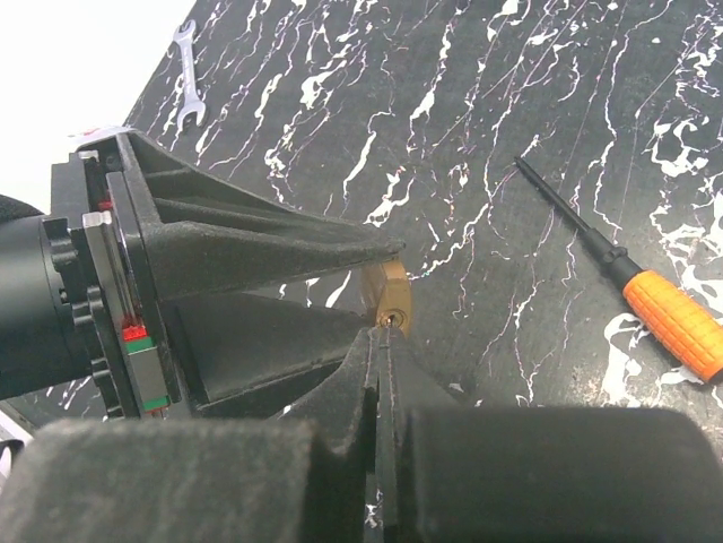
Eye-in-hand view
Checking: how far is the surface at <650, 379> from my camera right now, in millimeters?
253 mm.
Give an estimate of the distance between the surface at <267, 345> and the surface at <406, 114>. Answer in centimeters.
Around 28.1 cm.
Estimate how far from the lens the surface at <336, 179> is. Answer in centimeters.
Somewhere near 40.9 cm.
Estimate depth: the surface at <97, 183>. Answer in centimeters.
Roughly 16.9 cm from the viewpoint.
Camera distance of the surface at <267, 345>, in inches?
7.1 in or so.
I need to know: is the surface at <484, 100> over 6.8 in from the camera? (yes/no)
Yes.
